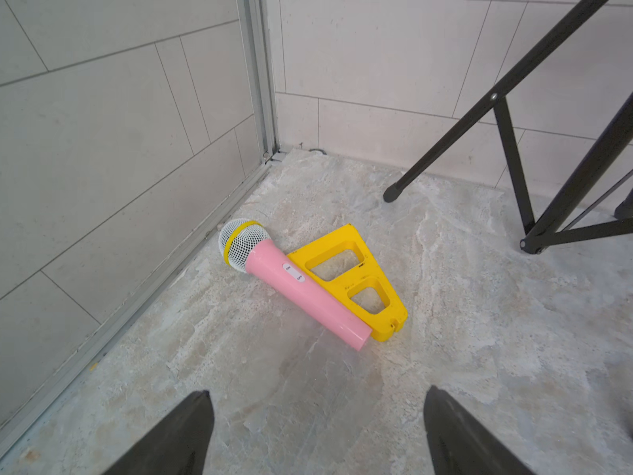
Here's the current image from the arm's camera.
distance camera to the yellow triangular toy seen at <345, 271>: 28.2cm
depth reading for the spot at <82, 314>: 26.9cm
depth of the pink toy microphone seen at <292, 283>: 23.9cm
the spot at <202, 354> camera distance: 22.4cm
